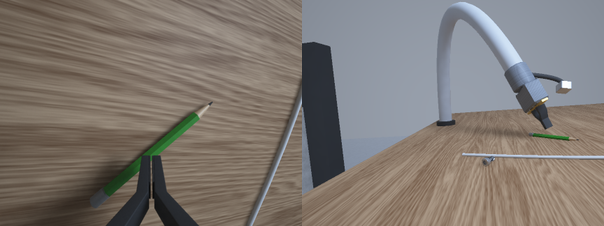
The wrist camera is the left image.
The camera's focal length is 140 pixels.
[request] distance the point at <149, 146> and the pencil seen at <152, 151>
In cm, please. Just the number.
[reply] 0.8
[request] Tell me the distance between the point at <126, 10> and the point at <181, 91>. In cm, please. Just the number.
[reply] 8.2
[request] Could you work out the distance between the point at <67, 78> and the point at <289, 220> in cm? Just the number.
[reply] 42.7
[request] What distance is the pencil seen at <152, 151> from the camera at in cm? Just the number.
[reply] 13.1
